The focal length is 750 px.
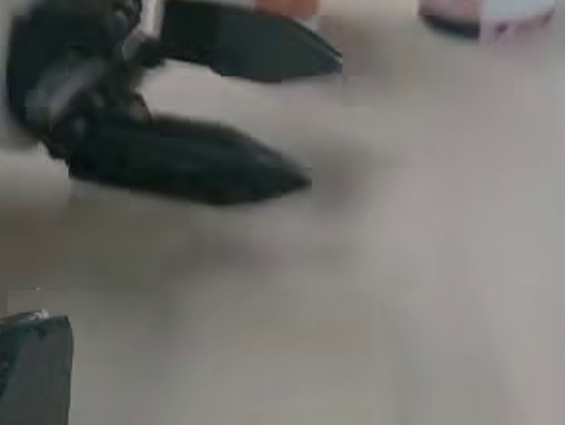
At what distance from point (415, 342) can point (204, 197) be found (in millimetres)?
87

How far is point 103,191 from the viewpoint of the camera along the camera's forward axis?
273 millimetres

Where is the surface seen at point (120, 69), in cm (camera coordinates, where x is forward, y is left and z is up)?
(26.3, 5.7, 5.0)

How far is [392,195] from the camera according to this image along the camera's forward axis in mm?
252

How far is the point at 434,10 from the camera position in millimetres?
354

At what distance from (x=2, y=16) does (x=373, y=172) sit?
13.2cm

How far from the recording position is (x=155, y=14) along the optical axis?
0.30 metres

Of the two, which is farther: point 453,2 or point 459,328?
point 453,2

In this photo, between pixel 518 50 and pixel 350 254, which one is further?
pixel 518 50

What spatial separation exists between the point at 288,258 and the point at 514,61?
15.4 centimetres

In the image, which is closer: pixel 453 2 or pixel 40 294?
pixel 40 294

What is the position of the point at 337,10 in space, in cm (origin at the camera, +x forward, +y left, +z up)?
(39.4, -2.8, 10.4)

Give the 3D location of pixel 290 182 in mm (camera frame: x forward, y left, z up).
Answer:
(251, -2, 10)

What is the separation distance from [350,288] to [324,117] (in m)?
0.10

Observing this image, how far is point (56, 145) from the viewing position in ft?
0.82

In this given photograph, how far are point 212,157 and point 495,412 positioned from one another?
0.366 ft

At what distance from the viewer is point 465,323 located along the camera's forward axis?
20.0cm

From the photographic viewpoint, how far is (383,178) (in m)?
0.26

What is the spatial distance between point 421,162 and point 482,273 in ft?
0.20

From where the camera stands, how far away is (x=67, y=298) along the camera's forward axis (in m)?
0.23

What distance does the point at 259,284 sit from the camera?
222mm
